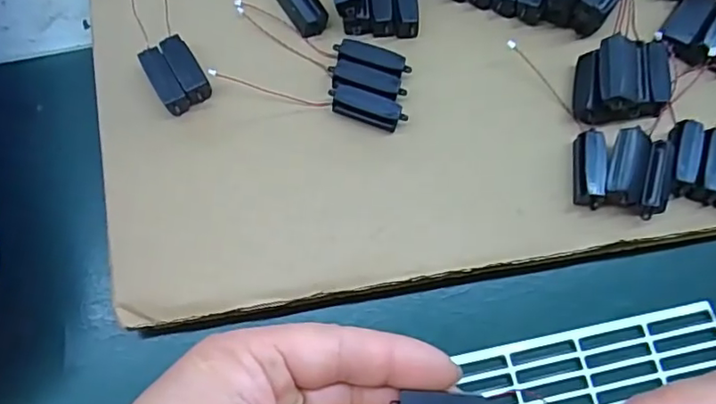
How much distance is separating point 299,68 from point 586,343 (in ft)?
0.525

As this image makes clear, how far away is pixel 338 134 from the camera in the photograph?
23.2cm

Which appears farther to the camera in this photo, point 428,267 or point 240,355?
point 428,267

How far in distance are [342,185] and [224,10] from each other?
94mm

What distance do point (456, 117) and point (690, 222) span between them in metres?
0.098

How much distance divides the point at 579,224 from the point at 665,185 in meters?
0.033

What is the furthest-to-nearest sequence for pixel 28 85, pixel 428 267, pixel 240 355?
pixel 28 85 > pixel 428 267 > pixel 240 355

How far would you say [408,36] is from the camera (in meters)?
0.245

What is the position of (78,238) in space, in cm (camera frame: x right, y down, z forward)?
(-11.6, 1.5, 22.5)

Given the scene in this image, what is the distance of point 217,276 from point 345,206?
0.184 feet

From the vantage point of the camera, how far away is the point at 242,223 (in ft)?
0.700

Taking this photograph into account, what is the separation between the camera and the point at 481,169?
23.4 centimetres

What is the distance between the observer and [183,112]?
22.6 centimetres

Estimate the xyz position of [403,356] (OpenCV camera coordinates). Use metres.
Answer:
(0.015, 0.051, 0.189)

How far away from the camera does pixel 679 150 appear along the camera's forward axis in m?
0.232

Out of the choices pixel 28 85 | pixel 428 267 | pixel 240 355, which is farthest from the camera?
pixel 28 85

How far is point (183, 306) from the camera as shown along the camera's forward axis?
0.206 metres

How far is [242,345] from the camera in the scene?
173mm

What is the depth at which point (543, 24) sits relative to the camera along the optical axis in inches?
10.21

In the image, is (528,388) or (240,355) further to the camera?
(528,388)

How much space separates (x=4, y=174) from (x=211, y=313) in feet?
0.367

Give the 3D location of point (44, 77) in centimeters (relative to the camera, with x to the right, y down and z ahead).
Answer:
(-14.1, -5.6, 24.6)
